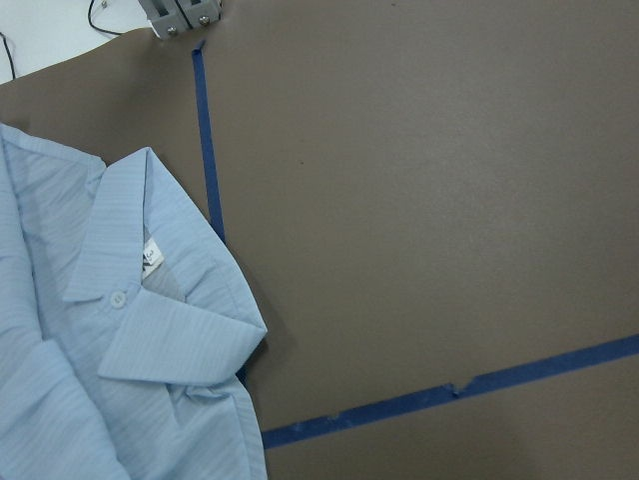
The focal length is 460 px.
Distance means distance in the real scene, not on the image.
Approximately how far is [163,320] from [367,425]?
0.515 ft

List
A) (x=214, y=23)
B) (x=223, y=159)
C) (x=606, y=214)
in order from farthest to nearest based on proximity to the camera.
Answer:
(x=214, y=23), (x=223, y=159), (x=606, y=214)

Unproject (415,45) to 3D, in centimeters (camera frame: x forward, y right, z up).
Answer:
(38.4, 7.9, 16.1)

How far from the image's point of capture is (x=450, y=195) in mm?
318

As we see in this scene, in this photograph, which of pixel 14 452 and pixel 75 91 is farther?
pixel 75 91

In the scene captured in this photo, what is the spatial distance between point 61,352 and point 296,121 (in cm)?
24.7

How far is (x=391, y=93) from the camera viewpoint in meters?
0.368

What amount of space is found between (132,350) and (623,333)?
0.306m

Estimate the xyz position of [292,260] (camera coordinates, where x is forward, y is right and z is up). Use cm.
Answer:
(32.3, -2.0, -1.5)

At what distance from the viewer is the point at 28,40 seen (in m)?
0.697

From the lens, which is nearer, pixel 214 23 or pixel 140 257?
pixel 140 257

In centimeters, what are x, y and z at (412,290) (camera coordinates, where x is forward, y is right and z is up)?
(29.4, 5.9, -3.3)

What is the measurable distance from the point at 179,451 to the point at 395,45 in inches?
13.55

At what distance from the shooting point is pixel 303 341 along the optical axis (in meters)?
0.293

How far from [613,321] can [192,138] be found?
1.095ft

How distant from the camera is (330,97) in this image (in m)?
0.380

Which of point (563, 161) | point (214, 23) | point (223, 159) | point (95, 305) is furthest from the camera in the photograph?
point (214, 23)

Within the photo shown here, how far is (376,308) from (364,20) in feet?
0.867

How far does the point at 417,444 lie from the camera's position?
0.252 m

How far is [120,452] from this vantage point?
0.936 feet

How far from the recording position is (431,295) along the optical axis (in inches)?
11.40

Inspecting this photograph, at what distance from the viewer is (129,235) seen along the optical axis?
36.3 centimetres

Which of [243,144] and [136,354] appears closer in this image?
[136,354]
